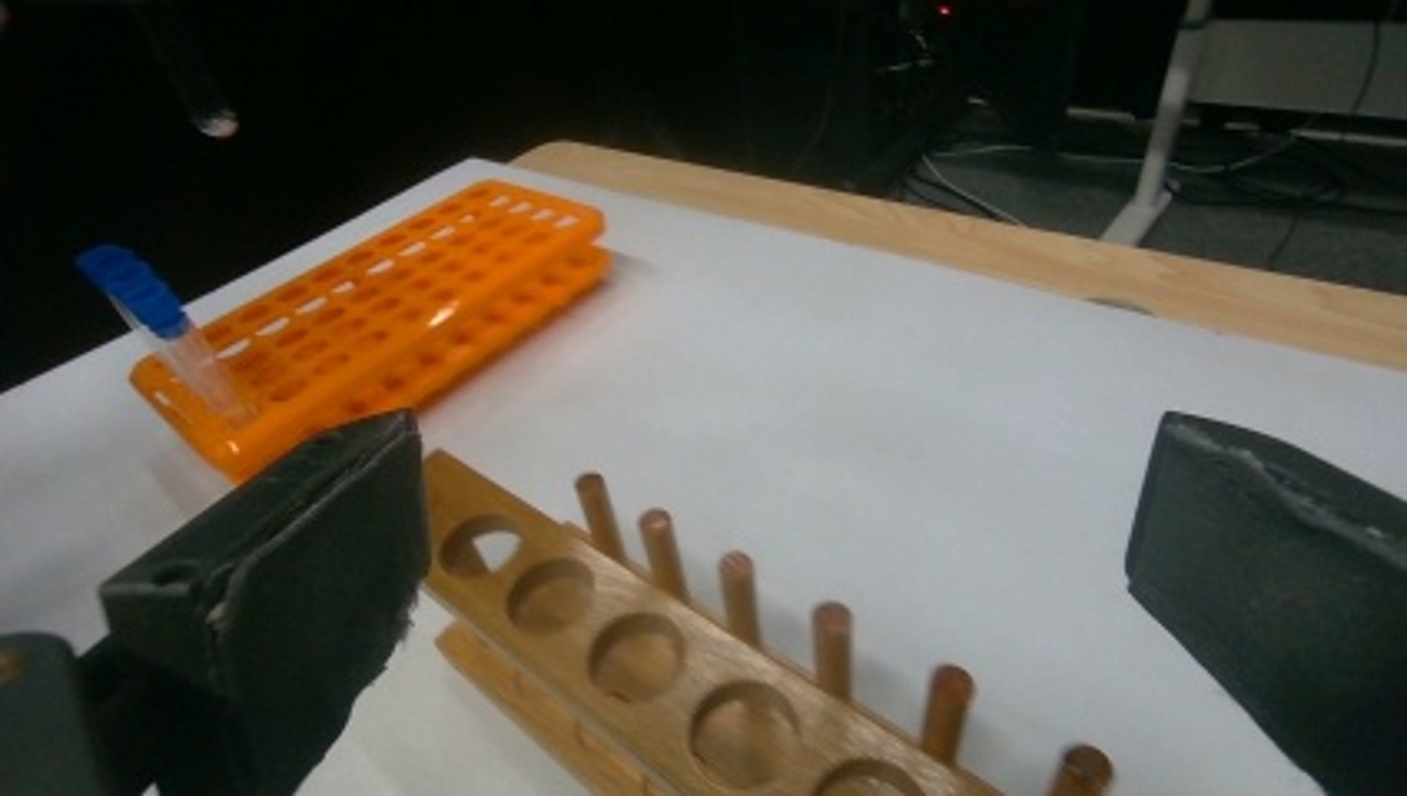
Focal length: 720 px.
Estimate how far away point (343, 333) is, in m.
0.37
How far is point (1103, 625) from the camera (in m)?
0.24
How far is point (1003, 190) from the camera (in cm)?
177.6
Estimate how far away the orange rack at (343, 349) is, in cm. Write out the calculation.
Real size ≈ 23.9 cm
Edges: (182, 435), (599, 215)
Size in the image = sqrt((599 - 182)^2 + (435 - 215)^2) = 471 px
Depth = focal length * real size / size in the image = 720 * 23.9 / 471 = 36.5 cm
